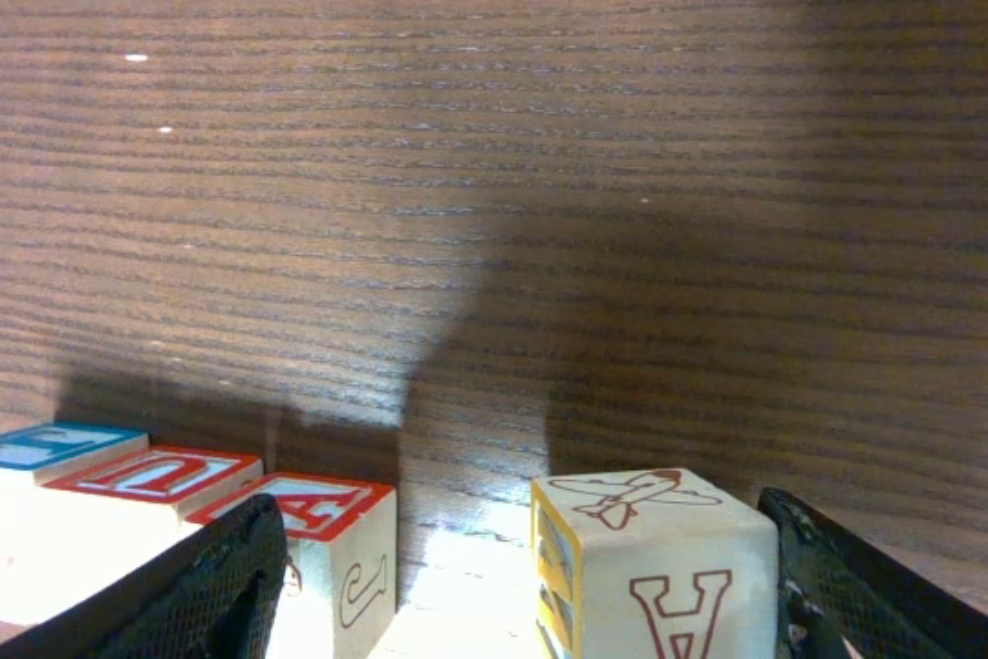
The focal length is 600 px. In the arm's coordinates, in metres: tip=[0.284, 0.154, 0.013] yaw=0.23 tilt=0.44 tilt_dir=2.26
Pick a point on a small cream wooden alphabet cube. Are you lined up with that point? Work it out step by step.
Small cream wooden alphabet cube: pixel (119, 504)
Where the gripper would land: (521, 516)
Gap right in the image: about -0.070 m
Gap up in the image: about 0.003 m
Image right, in the arm's axes = (cos(yaw), sin(yaw)) = (cos(0.23), sin(0.23)) = (0.974, 0.228)
Image up, in the arm's axes = (-sin(yaw), cos(yaw)) = (-0.228, 0.974)
Move = gap right * image right + gap up * image up = -0.070 * (0.974, 0.228) + 0.003 * (-0.228, 0.974) = (-0.069, -0.013) m
New position = tip + move = (0.284, 0.154) + (-0.069, -0.013) = (0.215, 0.141) m
Distance to move = sqrt((-0.069)^2 + (-0.013)^2) = 0.070 m
Lined up (within 0.02 m)? 0.070 >= 0.02, so no
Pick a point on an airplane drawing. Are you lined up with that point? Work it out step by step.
Airplane drawing: pixel (648, 487)
Where the gripper would land: (521, 516)
Gap right in the image: about 0.022 m
Gap up in the image: about 0.007 m
Image right, in the arm's axes = (cos(yaw), sin(yaw)) = (cos(0.23), sin(0.23)) = (0.974, 0.228)
Image up, in the arm's axes = (-sin(yaw), cos(yaw)) = (-0.228, 0.974)
Move = gap right * image right + gap up * image up = 0.022 * (0.974, 0.228) + 0.007 * (-0.228, 0.974) = (0.020, 0.012) m
New position = tip + move = (0.284, 0.154) + (0.020, 0.012) = (0.304, 0.166) m
Distance to move = sqrt(0.020^2 + 0.012^2) = 0.023 m
Lined up (within 0.02 m)? 0.023 >= 0.02, so no
